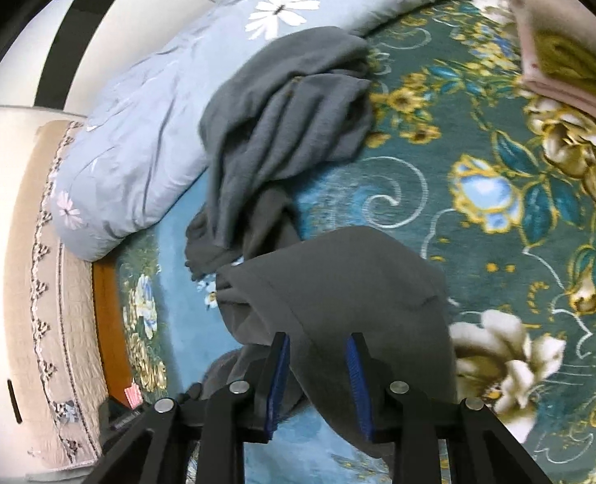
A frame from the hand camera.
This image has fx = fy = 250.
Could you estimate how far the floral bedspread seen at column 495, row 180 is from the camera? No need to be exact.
Around 19 cm.
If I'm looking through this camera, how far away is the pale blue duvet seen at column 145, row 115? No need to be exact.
It's 59 cm away.
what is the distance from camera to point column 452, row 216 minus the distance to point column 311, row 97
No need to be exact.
Depth difference is -5 cm.
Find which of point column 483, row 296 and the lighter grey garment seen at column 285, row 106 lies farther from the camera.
It would be the lighter grey garment seen at column 285, row 106.
